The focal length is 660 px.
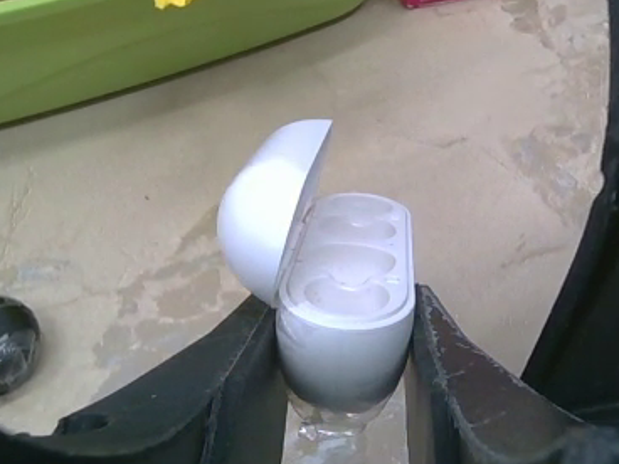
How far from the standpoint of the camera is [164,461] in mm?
67

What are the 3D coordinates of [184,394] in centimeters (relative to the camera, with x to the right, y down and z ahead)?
(-1.6, 2.1, 8.9)

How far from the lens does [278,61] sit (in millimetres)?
388

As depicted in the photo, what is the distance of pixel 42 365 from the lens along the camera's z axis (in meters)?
0.276

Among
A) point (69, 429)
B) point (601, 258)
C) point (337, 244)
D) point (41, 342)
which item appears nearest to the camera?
point (69, 429)

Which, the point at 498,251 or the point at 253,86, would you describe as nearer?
the point at 498,251

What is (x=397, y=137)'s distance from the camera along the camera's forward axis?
34.5 cm

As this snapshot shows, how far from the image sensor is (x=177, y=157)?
34.3cm

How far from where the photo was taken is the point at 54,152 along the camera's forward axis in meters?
0.349

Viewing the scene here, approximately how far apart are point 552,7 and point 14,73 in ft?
1.058

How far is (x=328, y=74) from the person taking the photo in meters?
0.379

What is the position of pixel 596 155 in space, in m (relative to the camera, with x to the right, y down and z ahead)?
(0.151, -0.040, 0.330)

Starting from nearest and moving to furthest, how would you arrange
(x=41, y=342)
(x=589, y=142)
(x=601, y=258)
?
(x=601, y=258) < (x=41, y=342) < (x=589, y=142)

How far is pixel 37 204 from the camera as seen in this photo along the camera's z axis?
32.8cm

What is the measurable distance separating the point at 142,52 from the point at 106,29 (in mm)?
28

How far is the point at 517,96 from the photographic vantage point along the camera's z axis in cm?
36.1

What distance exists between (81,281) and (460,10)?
282 millimetres

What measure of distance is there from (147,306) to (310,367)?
0.633 feet

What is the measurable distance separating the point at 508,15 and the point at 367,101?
12.7 cm

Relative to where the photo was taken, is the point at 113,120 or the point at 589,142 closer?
the point at 589,142

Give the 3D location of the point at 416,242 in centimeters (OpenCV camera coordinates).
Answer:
(5.0, 0.5, 30.7)

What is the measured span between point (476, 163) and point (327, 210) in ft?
0.689

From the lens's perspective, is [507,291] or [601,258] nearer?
[601,258]
